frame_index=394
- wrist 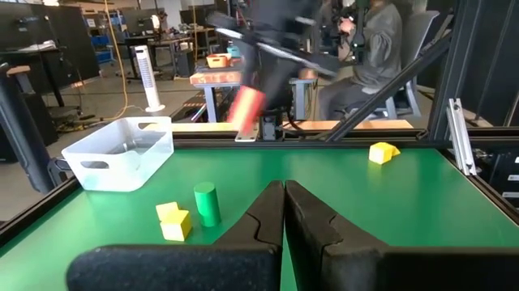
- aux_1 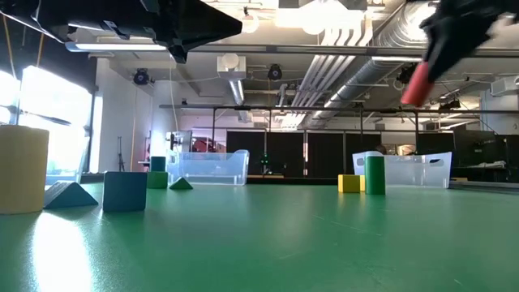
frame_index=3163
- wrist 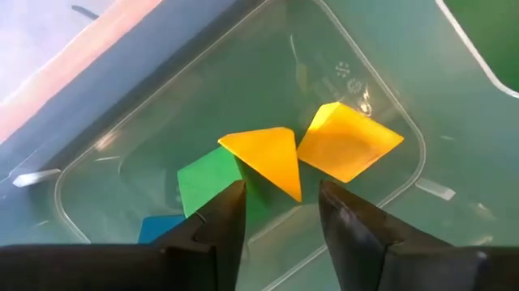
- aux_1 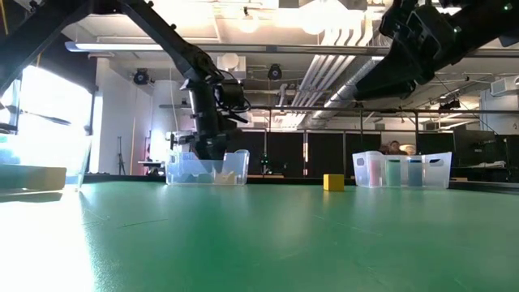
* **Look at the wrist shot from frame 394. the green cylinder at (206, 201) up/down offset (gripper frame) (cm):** down by 14
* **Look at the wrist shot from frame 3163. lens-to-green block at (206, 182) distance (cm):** 12
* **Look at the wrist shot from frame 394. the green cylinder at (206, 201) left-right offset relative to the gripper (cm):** left by 9
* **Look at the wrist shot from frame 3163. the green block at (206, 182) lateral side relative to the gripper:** left
